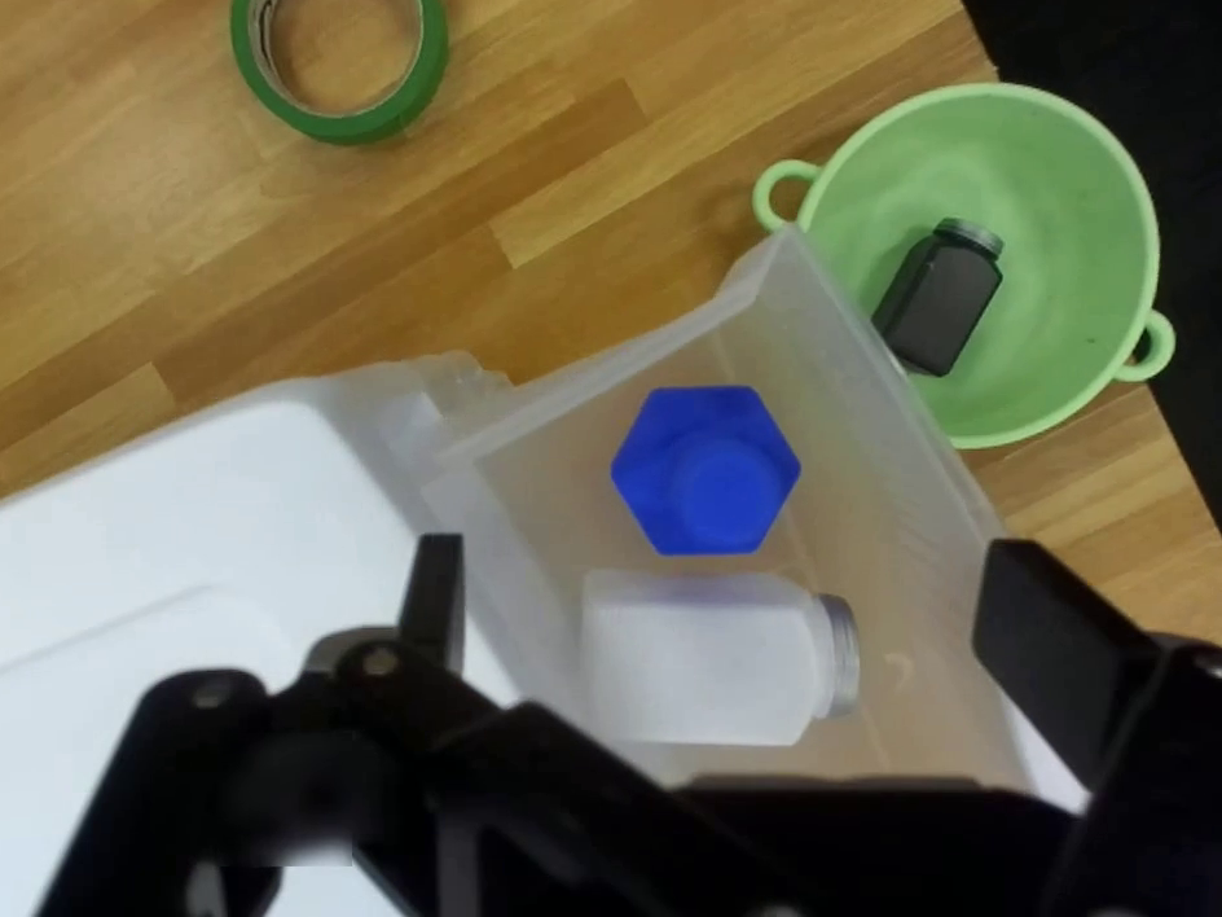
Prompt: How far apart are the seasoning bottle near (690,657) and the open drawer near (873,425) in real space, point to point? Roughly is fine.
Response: 7 centimeters.

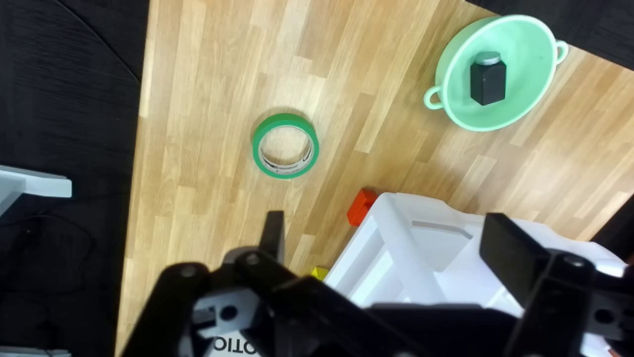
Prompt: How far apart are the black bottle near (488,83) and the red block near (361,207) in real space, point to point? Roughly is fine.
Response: 27 centimeters.

